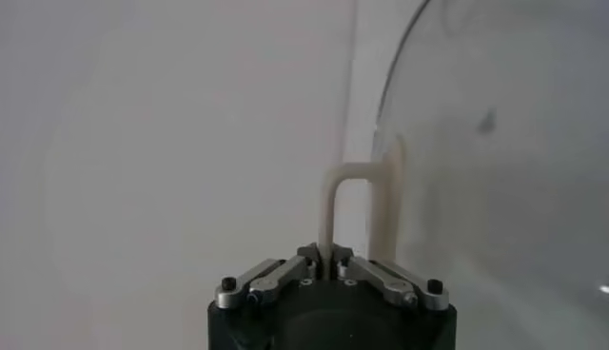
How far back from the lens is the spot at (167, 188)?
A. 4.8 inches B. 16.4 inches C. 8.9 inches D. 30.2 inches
B. 16.4 inches
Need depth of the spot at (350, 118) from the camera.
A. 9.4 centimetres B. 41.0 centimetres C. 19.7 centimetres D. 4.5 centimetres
B. 41.0 centimetres
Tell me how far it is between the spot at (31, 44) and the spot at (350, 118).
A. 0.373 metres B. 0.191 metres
A. 0.373 metres
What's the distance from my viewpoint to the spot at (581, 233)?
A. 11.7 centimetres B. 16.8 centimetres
A. 11.7 centimetres
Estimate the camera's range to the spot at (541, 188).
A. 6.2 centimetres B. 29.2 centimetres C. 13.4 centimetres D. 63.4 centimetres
C. 13.4 centimetres
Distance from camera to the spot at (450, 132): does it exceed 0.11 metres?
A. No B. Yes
B. Yes
